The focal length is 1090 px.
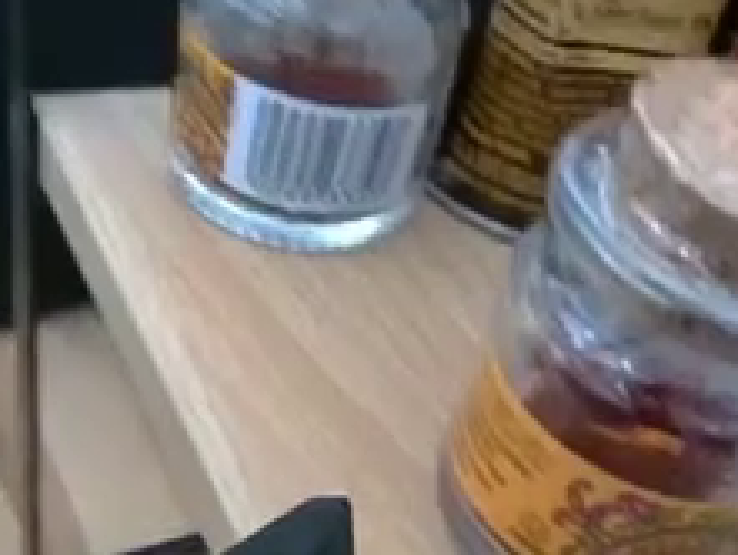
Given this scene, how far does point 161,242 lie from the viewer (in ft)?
0.543

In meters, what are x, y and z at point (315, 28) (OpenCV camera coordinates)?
(-0.006, -0.032, 0.148)

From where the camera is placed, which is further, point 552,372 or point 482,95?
point 482,95

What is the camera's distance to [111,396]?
333 millimetres

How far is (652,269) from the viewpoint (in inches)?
3.91

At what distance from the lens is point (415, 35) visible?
0.151 metres

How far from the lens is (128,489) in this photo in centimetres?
30.9

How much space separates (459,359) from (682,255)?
0.064 meters

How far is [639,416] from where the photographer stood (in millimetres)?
105

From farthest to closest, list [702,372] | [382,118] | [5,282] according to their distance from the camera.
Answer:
[5,282] > [382,118] > [702,372]

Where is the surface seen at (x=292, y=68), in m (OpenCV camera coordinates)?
(-0.010, -0.028, 0.152)

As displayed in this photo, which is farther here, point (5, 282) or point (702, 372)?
point (5, 282)

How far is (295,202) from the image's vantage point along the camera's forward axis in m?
0.165

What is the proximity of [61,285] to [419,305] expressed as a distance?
7.3 cm

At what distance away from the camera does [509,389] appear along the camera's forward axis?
0.117 meters

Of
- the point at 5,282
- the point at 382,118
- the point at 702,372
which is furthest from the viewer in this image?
the point at 5,282

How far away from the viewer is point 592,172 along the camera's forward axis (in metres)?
0.107

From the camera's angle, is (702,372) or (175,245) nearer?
(702,372)

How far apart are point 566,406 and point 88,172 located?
0.094 meters

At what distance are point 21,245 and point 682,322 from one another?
0.459ft

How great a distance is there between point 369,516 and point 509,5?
3.13 inches

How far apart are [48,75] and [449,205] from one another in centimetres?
6.8

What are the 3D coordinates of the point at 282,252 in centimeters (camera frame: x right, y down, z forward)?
(-1.3, -0.4, 16.9)
